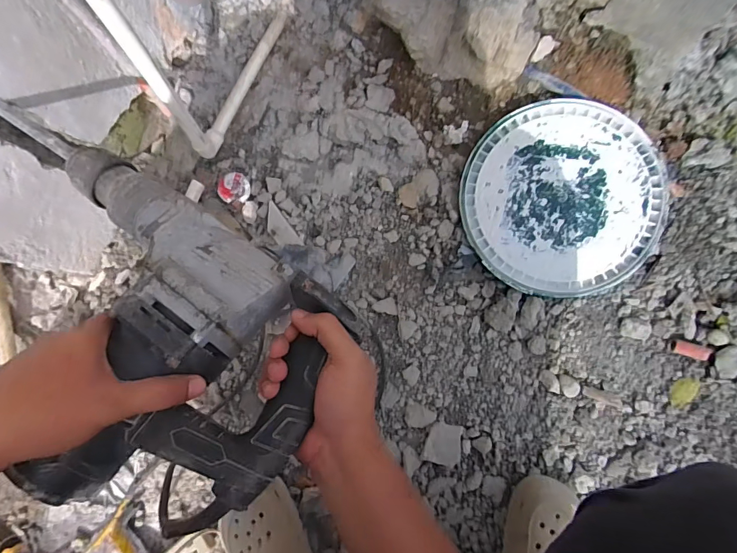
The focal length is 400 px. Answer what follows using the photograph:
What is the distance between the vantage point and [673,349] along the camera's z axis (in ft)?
1.999

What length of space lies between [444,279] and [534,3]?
0.433 meters

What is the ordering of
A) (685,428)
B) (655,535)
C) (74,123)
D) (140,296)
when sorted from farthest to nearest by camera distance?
(685,428), (74,123), (140,296), (655,535)

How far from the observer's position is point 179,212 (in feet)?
1.211

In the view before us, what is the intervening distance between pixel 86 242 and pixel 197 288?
1.477 feet

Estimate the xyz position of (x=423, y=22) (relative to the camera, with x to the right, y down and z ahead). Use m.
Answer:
(0.081, -0.378, 0.602)

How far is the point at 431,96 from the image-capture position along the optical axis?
2.199 ft

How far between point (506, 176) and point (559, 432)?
0.401 meters

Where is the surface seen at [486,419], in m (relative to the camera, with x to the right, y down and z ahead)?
(0.181, 0.219, 0.620)

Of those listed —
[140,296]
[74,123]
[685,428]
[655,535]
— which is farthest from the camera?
[685,428]

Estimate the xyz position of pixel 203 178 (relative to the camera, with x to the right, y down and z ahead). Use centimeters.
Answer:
(-28.1, -16.7, 68.7)

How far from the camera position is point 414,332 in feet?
2.117

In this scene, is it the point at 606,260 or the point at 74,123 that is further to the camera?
the point at 606,260

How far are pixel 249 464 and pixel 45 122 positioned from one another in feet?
1.627

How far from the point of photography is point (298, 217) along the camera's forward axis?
27.17 inches

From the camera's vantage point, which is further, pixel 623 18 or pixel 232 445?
pixel 623 18

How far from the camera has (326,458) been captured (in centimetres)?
30.9

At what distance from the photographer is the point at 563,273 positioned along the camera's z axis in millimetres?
620

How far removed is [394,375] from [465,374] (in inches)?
4.37

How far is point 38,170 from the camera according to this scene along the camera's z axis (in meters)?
0.519

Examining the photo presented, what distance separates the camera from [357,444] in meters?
0.304

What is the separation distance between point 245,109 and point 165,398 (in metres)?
0.546
